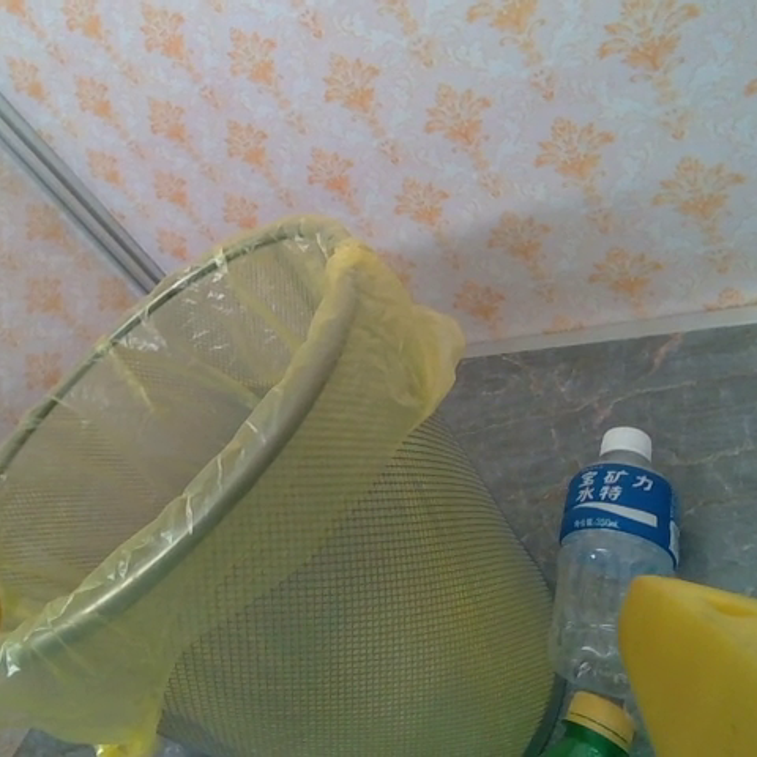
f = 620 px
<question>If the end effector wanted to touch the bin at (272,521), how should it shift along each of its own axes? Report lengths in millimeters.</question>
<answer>13mm left, 62mm down, 95mm forward</answer>
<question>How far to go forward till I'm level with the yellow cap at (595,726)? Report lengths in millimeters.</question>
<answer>127mm</answer>
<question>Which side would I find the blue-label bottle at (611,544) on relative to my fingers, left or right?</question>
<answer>right</answer>
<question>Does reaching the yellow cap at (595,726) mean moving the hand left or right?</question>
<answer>right</answer>
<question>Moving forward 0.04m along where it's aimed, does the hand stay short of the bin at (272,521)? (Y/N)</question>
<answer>Y</answer>
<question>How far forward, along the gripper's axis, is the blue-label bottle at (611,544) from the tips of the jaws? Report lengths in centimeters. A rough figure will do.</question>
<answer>20cm</answer>
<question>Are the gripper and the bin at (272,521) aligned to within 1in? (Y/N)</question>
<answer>N</answer>
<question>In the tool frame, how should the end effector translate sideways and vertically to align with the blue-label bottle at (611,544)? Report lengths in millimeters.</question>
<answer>171mm right, 167mm down</answer>
